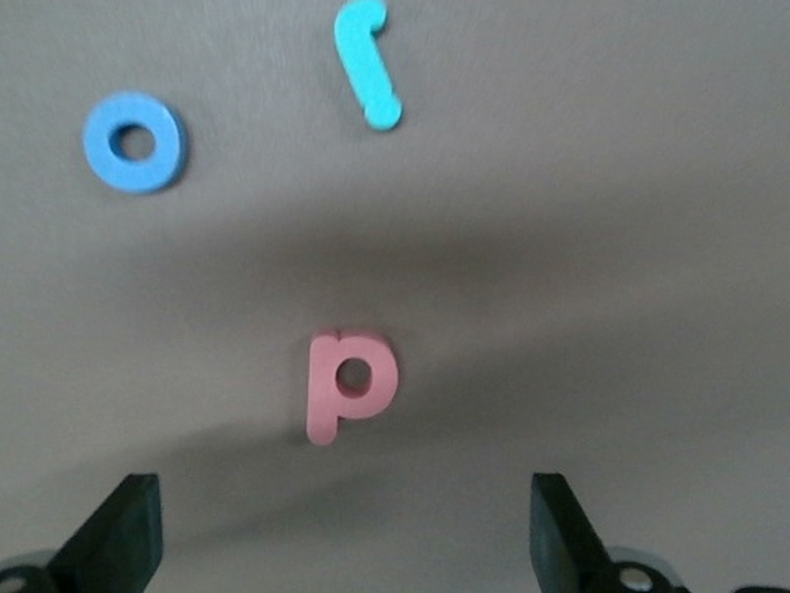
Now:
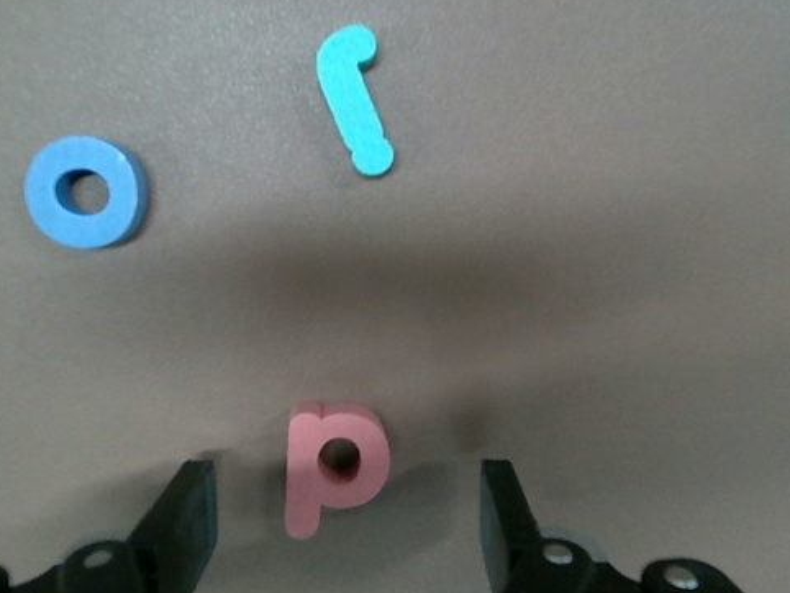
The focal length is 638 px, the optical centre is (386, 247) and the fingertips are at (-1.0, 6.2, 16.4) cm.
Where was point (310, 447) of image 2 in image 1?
[328, 364]
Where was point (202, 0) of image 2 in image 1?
out of view
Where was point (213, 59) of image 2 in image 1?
[243, 26]
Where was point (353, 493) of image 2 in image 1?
[365, 406]
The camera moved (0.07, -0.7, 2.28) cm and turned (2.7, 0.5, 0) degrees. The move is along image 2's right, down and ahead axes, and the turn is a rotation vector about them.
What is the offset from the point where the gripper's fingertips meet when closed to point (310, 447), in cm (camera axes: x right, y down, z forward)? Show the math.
In image 1: (328, 364)
Lens distortion: small
Corrected for the turn = (328, 364) rotated by (-2.7, -0.5, 0) degrees = (322, 395)
Parallax in y = 395 - 447 = -52 px
Pixels from centre = 395 - 247 = 148 px
Depth = (focal length * move down - pixels from centre * move ahead) / parallax = (638 * (-0.7) - 148 * 2.28) / (-52) = (-446.6 - 337.44) / (-52) = -784.04 / (-52) = 15.1 cm
Right of the camera = (x - centre x) * depth / focal length = (310 - 386) * 15.1 / 638 = -1.8 cm
Down from the camera = (y - centre y) * depth / focal length = (447 - 247) * 15.1 / 638 = 4.7 cm
Offset = (right, down, depth) - fingertips = (-1.8, 4.7, 15.1) - (-1.0, 6.2, 16.4) = (-0.8, -1.5, -1.3) cm
Would closing now pinch that exact spot? maybe
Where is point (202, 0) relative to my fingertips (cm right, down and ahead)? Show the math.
In image 1: out of view, so can't triangulate
Estimated depth: about 14.5 cm
Right of the camera = (x - centre x) * depth / focal length = (202 - 386) * 14.5 / 638 = -4.2 cm
Down from the camera = (y - centre y) * depth / focal length = (0 - 247) * 14.5 / 638 = -5.6 cm
Offset = (right, down, depth) - fingertips = (-4.2, -5.6, 14.5) - (-1.0, 6.2, 16.4) = (-3.2, -11.8, -1.9) cm
Would closing now pinch that exact spot? no
